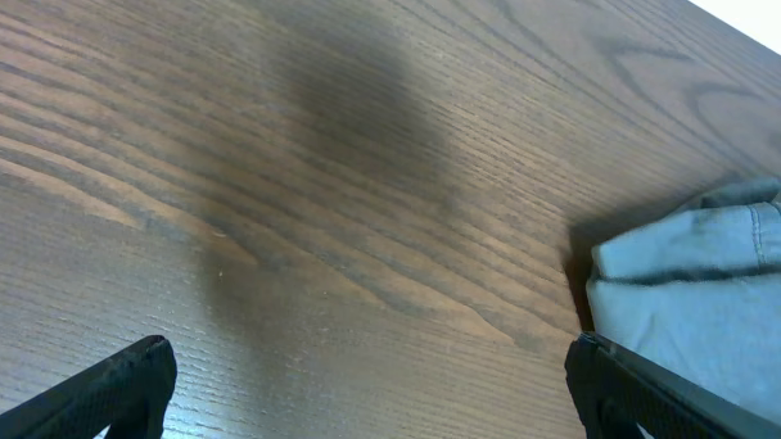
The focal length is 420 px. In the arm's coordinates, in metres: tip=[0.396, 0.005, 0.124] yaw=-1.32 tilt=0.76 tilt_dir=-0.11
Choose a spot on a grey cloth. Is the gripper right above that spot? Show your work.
Grey cloth: pixel (685, 283)
Going straight down, the gripper lands at: (287, 331)
Offset right in the picture: about 0.264 m
Offset up in the picture: about 0.031 m
Picture right, in the arm's axes = (cos(yaw), sin(yaw)) = (cos(-1.32), sin(-1.32)) = (0.248, -0.969)
Picture up, in the arm's axes = (-sin(yaw), cos(yaw)) = (0.969, 0.248)
Move = offset right * picture right + offset up * picture up = 0.264 * (0.248, -0.969) + 0.031 * (0.969, 0.248) = (0.096, -0.248) m
New position = tip + move = (0.396, 0.005) + (0.096, -0.248) = (0.492, -0.243) m
Distance to move = sqrt(0.096^2 + (-0.248)^2) = 0.266 m
Lined up (within 0.02 m)? 0.266 >= 0.02, so no
